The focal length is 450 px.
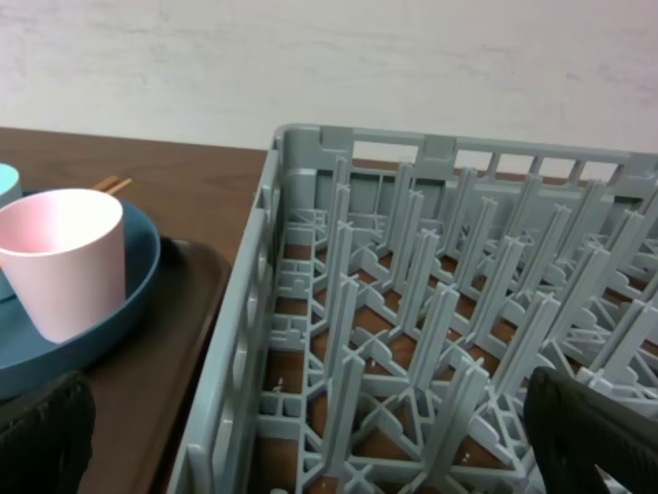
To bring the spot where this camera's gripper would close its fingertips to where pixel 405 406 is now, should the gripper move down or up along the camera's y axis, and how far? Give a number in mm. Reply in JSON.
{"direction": "down", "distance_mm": 61}

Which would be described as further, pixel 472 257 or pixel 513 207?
pixel 513 207

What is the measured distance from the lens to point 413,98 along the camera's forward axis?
55.8cm

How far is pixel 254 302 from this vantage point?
0.750 feet

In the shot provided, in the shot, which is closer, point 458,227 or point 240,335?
point 240,335

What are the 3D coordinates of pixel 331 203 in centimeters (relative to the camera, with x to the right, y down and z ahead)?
(0.1, -4.0, 41.6)

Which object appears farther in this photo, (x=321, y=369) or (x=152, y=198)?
(x=152, y=198)

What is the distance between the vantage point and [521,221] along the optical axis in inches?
16.48

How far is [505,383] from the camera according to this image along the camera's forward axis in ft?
0.89

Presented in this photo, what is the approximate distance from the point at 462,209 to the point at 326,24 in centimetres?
27.5

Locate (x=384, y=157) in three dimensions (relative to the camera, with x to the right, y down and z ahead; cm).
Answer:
(7.4, -12.1, 60.4)

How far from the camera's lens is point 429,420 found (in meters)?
0.26

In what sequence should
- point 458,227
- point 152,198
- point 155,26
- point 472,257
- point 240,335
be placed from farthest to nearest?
1. point 155,26
2. point 152,198
3. point 458,227
4. point 472,257
5. point 240,335

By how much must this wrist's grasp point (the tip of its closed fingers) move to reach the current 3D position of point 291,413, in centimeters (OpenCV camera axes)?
(-1.6, 6.3, 16.4)

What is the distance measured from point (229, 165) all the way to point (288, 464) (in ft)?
1.29

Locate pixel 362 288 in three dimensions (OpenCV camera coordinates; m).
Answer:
(0.025, 0.032, 0.344)

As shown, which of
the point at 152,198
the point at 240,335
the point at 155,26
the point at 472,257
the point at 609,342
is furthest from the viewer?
the point at 155,26

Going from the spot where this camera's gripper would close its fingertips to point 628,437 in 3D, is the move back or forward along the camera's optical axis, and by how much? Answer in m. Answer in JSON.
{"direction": "back", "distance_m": 0.025}

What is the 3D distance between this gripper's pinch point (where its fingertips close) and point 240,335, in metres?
0.11

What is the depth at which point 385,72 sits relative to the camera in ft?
1.78

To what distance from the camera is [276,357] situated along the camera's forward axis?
0.973 feet

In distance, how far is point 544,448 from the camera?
0.09 meters

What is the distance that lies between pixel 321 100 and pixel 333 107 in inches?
0.70

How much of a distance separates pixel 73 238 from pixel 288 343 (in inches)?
6.45

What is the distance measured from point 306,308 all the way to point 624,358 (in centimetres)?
19.7

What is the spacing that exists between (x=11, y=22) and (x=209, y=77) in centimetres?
24.9

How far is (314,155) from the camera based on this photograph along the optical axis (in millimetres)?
412
